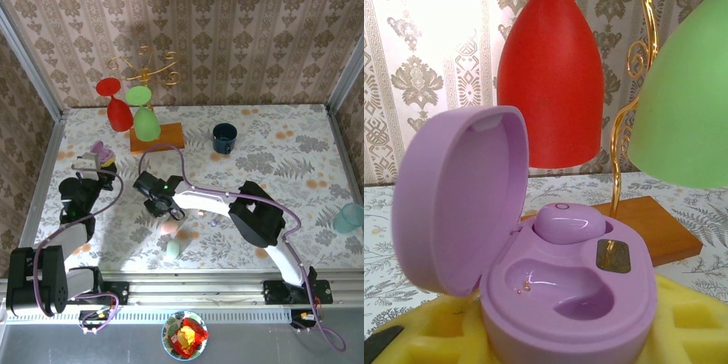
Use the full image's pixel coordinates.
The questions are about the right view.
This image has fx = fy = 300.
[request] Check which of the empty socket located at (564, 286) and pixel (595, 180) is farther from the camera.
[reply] Pixel (595, 180)
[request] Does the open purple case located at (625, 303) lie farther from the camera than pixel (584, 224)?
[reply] No
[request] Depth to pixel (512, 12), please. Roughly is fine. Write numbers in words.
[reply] Sixteen inches
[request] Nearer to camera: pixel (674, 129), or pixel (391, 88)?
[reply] Pixel (674, 129)
